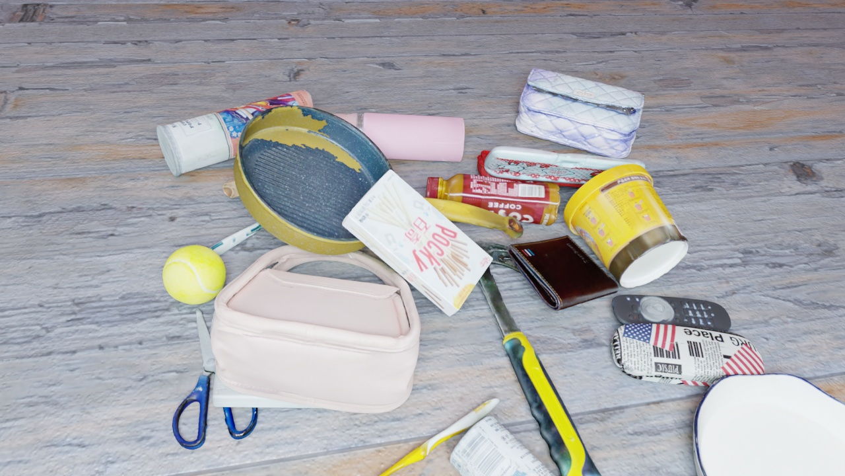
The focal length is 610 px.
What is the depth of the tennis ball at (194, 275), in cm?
66.7
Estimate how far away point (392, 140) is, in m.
0.84
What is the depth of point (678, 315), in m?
0.69
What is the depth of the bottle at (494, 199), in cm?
80.9
